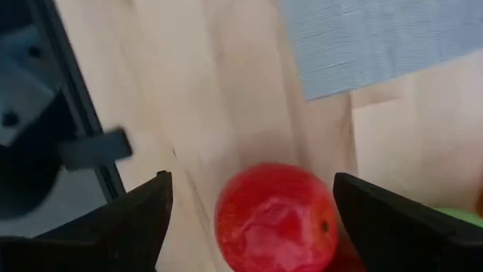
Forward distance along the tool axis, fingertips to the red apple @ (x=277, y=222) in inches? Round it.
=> 1 inch
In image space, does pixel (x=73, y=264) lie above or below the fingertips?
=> below
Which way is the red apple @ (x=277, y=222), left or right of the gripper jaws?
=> right
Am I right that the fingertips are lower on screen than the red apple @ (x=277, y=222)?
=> no
